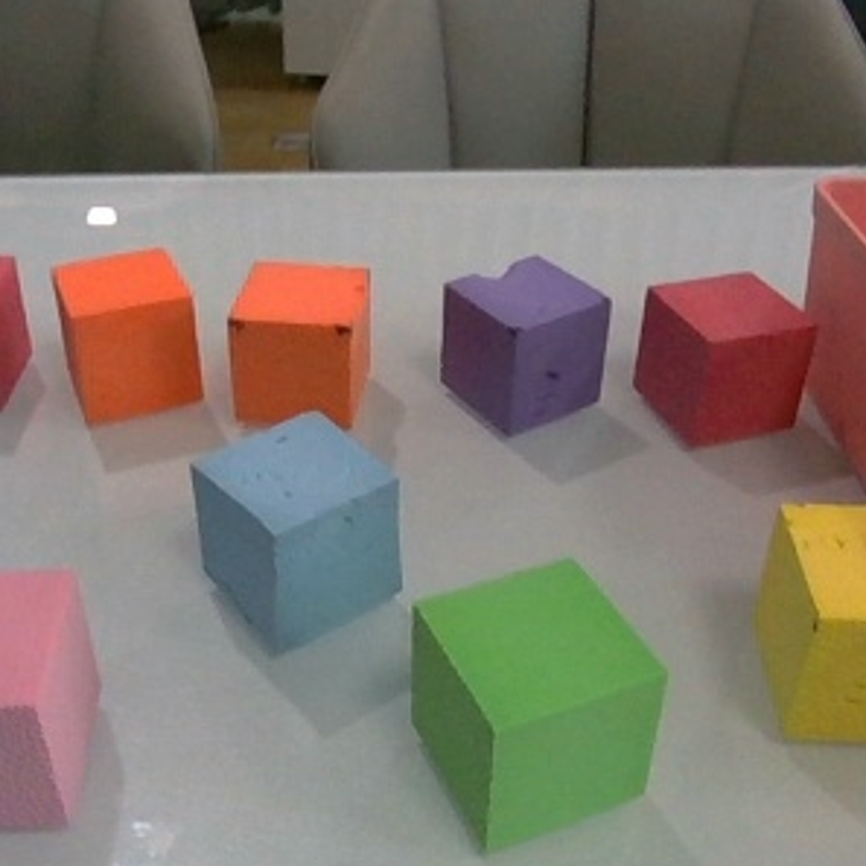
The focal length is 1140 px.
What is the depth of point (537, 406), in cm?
56.7
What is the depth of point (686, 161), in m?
1.008
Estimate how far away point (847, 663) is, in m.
0.387
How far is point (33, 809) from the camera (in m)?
0.371
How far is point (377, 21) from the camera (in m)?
0.967
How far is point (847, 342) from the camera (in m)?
0.531
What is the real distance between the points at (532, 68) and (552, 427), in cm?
51.5
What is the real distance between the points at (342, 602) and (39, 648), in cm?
12.8
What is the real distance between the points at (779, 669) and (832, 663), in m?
0.037
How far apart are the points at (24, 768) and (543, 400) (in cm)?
31.1
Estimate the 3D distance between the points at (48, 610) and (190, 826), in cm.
8.7
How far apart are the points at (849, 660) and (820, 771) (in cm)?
4.7
